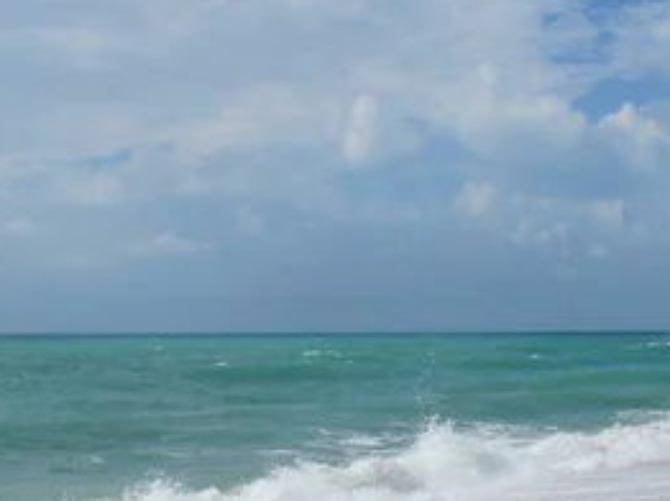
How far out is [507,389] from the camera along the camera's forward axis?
36314mm

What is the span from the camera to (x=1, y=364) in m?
57.1

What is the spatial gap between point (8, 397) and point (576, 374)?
78.9ft

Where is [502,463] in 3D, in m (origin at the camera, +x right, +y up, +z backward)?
(2.56, -3.28, -16.68)

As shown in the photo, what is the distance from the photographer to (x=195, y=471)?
17.1m

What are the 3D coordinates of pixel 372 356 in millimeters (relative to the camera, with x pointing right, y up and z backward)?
(2375, -6699, -69702)

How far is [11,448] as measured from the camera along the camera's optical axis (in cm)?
2061

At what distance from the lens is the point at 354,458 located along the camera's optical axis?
725 inches

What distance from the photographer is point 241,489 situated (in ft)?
48.1

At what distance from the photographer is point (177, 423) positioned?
24.6 m

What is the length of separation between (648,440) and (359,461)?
220 inches

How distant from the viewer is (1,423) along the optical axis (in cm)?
2446

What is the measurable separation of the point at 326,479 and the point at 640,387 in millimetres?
24165

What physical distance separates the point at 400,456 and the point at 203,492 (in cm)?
450

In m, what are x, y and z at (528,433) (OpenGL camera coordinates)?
(3.93, -3.74, -22.17)

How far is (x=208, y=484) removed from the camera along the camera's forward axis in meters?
15.7
